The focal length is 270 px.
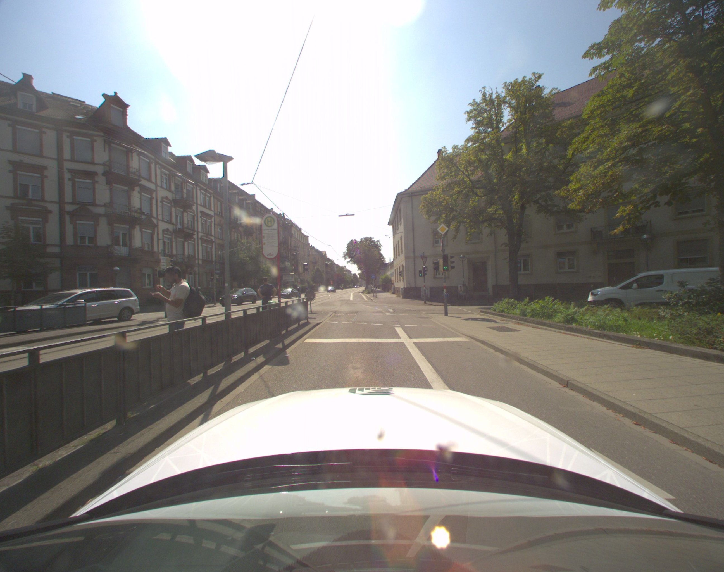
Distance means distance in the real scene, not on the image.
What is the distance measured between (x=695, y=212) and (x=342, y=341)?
23.3m

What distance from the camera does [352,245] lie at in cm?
6719

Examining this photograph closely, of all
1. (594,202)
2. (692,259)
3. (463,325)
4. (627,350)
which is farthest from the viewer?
(692,259)

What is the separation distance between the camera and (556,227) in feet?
69.4

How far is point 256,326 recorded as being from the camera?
245 inches

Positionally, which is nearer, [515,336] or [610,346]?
[610,346]

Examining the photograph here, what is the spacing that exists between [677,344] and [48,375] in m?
11.5

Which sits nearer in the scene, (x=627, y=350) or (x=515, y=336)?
(x=627, y=350)

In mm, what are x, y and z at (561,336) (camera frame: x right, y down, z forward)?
(5007, 1331, 6991)

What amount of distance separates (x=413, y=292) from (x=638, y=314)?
61.3 feet

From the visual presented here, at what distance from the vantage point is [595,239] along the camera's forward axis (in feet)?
64.5

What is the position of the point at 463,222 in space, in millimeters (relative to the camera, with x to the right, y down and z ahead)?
(7185, -4541, 20197)

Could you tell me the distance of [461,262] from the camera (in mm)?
25049

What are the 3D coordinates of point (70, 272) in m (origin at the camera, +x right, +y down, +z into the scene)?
(-25.23, -1.03, 23.07)

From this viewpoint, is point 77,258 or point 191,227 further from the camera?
point 191,227

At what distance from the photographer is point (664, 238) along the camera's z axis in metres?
17.4

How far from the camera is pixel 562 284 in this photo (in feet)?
68.7

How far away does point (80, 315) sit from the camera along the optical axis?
37.1ft

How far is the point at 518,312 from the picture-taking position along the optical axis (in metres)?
10.6

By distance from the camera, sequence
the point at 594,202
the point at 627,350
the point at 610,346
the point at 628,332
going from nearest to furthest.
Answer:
the point at 627,350 < the point at 610,346 < the point at 628,332 < the point at 594,202

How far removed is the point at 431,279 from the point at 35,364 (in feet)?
80.2

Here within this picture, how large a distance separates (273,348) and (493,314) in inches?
378

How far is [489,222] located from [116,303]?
2346cm
